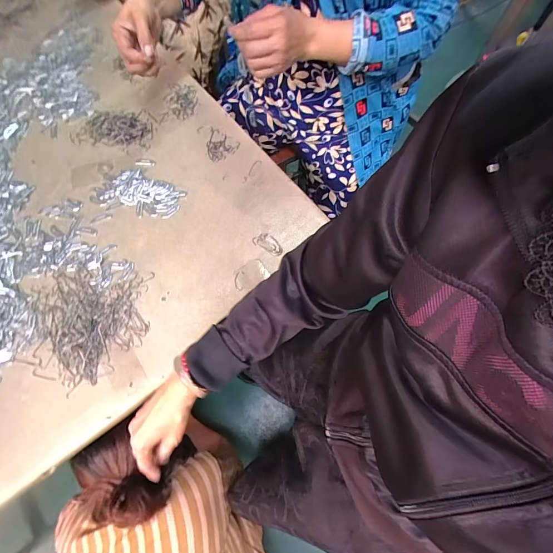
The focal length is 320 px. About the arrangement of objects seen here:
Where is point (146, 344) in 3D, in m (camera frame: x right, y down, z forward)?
(-0.191, 0.099, 0.467)

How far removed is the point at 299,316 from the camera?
363mm

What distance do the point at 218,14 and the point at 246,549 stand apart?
1355 millimetres

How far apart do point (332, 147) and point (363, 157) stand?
7.6 centimetres

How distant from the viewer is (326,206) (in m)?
0.80

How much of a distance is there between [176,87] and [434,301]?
2.166 feet

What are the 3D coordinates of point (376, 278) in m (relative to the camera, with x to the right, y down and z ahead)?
(0.085, 0.002, 0.270)

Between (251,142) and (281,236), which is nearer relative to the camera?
(281,236)

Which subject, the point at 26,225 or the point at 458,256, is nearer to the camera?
the point at 458,256

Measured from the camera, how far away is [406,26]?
48.7 cm

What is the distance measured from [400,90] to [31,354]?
32.06 inches

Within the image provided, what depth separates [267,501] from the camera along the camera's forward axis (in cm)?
54.9

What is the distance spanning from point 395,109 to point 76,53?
69.8cm

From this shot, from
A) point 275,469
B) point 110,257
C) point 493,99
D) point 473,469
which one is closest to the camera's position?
point 493,99

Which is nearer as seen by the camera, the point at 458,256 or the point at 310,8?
the point at 458,256

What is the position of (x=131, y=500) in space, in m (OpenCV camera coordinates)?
(-0.243, 0.374, 0.531)

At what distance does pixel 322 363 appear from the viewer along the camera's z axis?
19.74 inches

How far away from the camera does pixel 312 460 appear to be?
458 millimetres

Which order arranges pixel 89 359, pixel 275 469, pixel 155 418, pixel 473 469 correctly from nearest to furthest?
pixel 473 469, pixel 155 418, pixel 89 359, pixel 275 469

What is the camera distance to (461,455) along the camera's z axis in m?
0.22

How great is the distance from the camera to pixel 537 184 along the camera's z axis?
124 millimetres

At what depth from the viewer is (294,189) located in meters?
0.55

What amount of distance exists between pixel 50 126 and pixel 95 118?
0.09 metres
